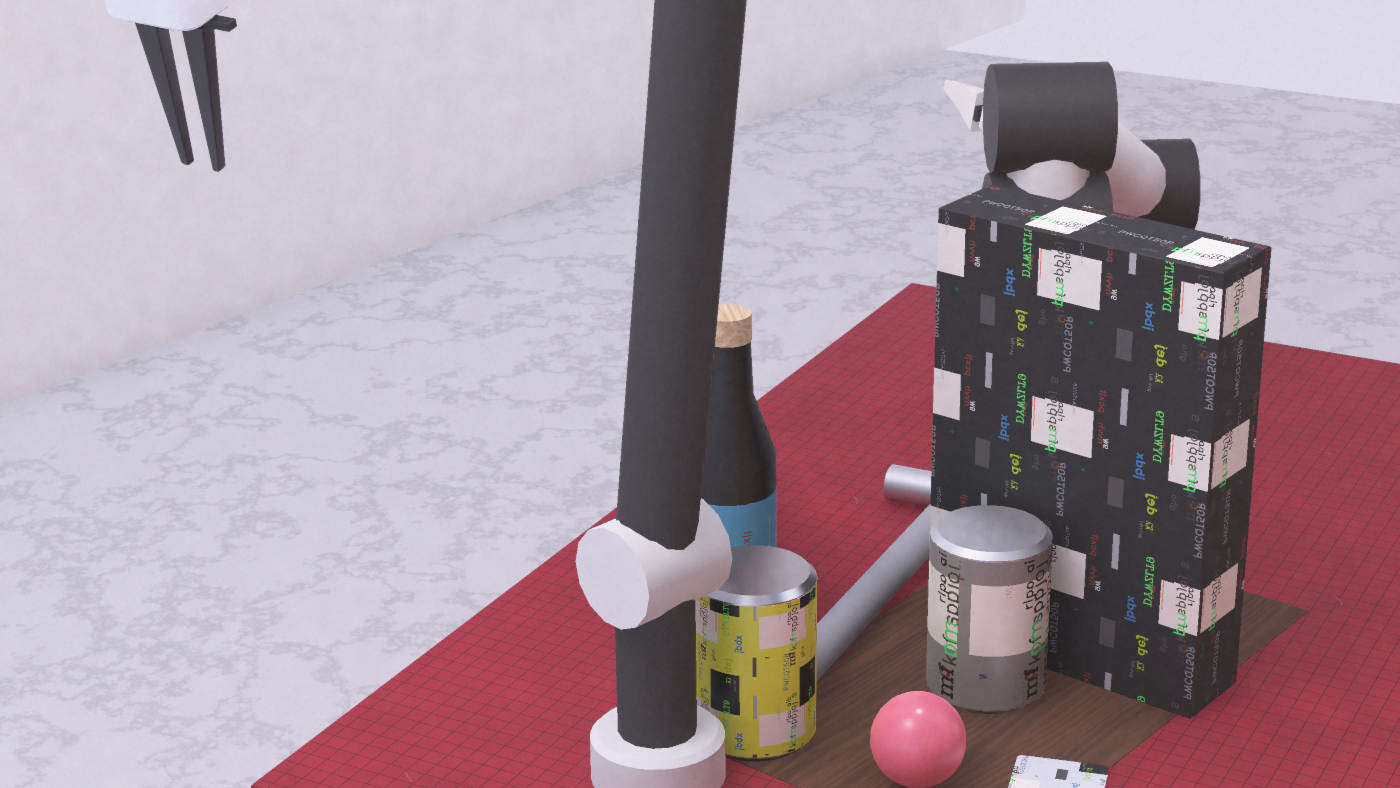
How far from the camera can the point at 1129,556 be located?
1503 millimetres

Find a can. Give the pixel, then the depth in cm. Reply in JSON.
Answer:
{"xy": [988, 608], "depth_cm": 148.9}

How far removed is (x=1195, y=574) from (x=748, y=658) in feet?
0.894

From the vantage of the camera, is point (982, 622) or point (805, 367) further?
point (805, 367)

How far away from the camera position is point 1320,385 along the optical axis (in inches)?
78.85

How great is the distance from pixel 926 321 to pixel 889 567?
52.9cm

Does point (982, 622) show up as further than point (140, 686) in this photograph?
No

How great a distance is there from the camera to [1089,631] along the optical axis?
1541mm

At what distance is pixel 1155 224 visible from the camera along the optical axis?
148.0 cm

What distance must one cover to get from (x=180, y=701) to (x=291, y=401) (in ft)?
3.405

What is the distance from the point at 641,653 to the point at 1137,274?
0.360 metres

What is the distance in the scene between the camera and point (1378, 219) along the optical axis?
5111 mm

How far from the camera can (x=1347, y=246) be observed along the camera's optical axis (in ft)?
16.266

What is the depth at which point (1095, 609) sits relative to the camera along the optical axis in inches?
60.33

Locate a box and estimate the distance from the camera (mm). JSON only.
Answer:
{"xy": [1107, 425], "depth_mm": 1484}

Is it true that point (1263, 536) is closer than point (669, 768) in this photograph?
No

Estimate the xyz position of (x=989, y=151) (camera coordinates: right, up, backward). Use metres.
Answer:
(0.216, 0.181, -1.857)

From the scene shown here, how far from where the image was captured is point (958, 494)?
5.164 feet

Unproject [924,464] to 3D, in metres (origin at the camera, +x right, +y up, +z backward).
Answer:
(0.169, -0.053, -1.868)
